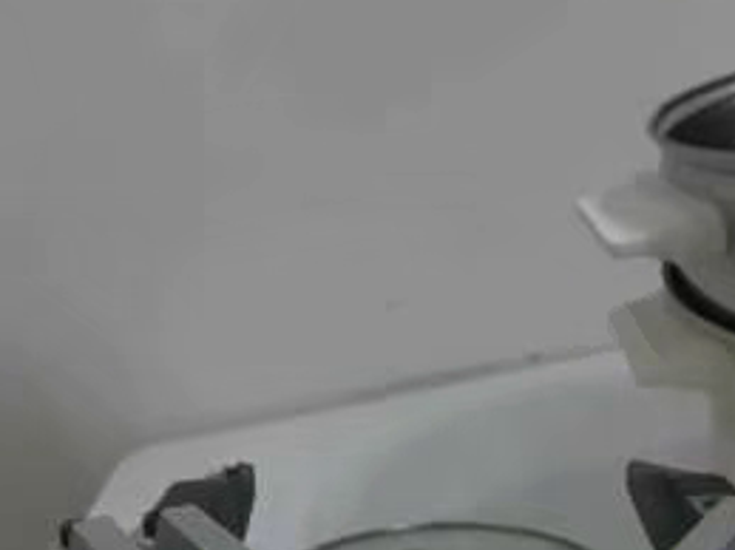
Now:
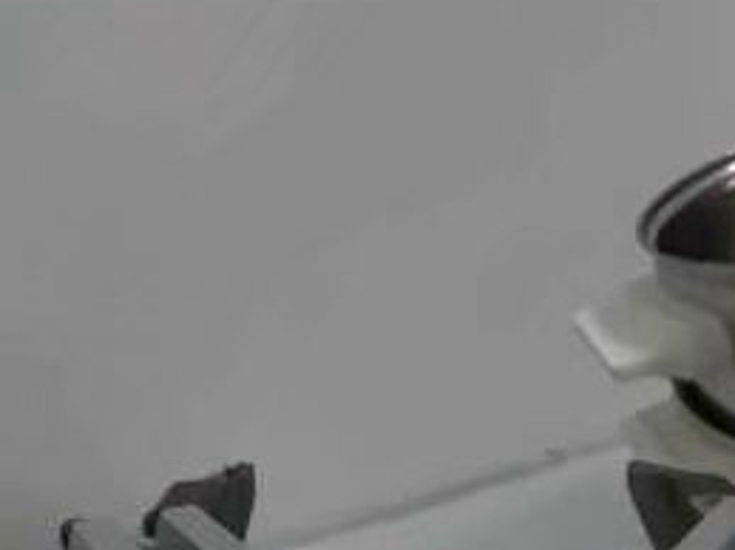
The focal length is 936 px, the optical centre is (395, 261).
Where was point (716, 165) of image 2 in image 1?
[733, 78]
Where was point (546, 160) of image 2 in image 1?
[565, 64]
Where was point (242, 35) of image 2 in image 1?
out of view
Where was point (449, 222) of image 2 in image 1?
[463, 116]
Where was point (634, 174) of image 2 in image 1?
[650, 89]
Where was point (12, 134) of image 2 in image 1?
out of view
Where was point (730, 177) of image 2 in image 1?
out of view
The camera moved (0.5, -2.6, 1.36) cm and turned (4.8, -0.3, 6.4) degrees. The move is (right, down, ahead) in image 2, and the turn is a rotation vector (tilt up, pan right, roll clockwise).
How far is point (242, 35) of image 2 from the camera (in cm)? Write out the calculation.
Same point in image 1: out of view, so can't triangulate
Estimated depth ≈ 63.7 cm
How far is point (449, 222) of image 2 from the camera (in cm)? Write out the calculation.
Same point in image 1: (463, 116)
Lens distortion: small
With the camera's turn undone = (463, 116) rotated by (-4.8, 0.3, -6.4) degrees = (455, 188)
Shift in y = 188 - 222 = -34 px
Pixels from centre = 188 - 261 = -73 px
Depth = (focal length · move down - pixels from centre · move ahead) / shift = (936 · (-2.6) - (-73) · 1.36) / (-34) = (-2433.6 - (-99.28)) / (-34) = -2334.32 / (-34) = 68.7 cm
